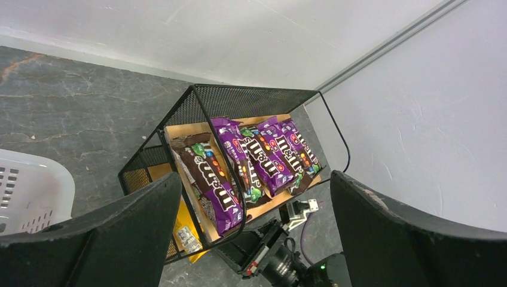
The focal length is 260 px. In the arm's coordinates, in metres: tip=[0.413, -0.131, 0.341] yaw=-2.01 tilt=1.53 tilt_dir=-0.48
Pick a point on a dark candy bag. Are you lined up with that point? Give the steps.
Dark candy bag: pixel (217, 198)
Spot straight below the gripper: (103, 267)
Error right in the picture ≈ 0.056 m
Error up in the picture ≈ 0.048 m
Picture right, in the arm's axes = (cos(yaw), sin(yaw)) = (cos(-2.01), sin(-2.01)) = (-0.425, -0.905)
Picture up, in the arm's axes = (-sin(yaw), cos(yaw)) = (0.905, -0.425)
Move = error right * picture right + error up * picture up = 0.056 * (-0.425, -0.905) + 0.048 * (0.905, -0.425) = (0.020, -0.071) m
New position = tip + move = (0.413, -0.131) + (0.020, -0.071) = (0.433, -0.202) m
Length of the move = sqrt(0.020^2 + (-0.071)^2) = 0.074 m
Lined up (within 0.02 m)? 0.074 >= 0.02, so no
